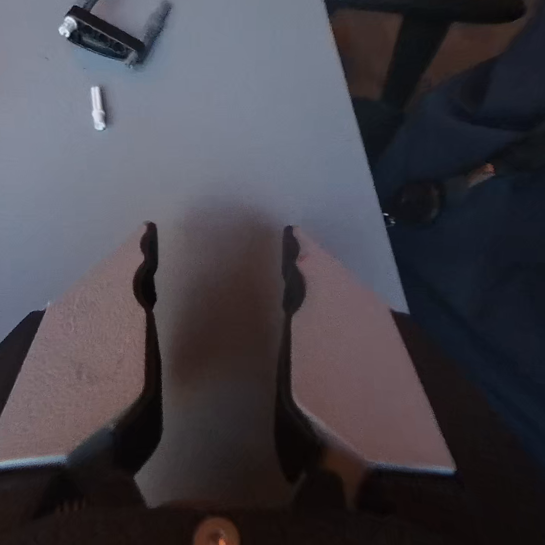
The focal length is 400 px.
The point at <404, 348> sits nine centimetres from the camera.
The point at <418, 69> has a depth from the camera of fifty-three centimetres.
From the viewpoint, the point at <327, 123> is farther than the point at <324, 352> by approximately thirteen centimetres.
